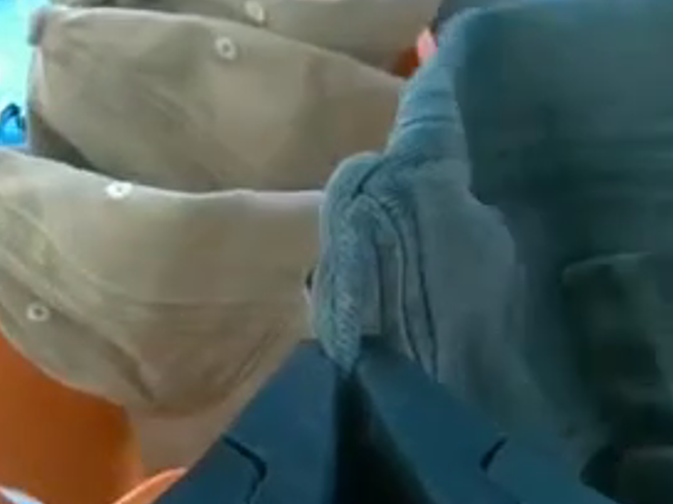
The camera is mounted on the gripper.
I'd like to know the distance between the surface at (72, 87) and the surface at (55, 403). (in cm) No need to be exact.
18 centimetres
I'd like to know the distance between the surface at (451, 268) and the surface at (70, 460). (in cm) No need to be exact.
32 centimetres
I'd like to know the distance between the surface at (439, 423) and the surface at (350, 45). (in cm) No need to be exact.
22 centimetres
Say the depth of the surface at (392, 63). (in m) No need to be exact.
0.30 metres
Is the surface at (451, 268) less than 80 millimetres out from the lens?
no
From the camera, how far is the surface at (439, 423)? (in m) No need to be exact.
0.08 metres
